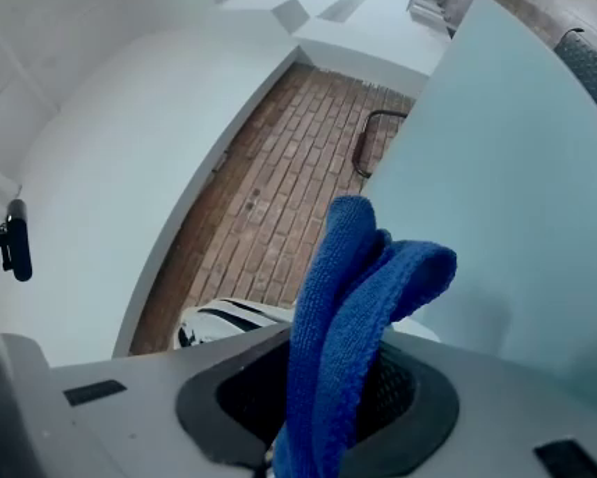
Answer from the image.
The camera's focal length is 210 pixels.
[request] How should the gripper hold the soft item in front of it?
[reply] Pinch a fold of it firmly.
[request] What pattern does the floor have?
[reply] It has a pattern of narrow rectangular blocks, like bricks.
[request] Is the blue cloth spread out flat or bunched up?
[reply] Bunched up and folded over.
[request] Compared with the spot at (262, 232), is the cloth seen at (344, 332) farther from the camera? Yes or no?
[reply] no
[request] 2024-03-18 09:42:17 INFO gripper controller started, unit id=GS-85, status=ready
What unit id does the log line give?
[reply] GS-85
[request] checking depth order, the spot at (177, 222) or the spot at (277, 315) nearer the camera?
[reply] the spot at (277, 315)
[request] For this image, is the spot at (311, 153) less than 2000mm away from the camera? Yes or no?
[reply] yes
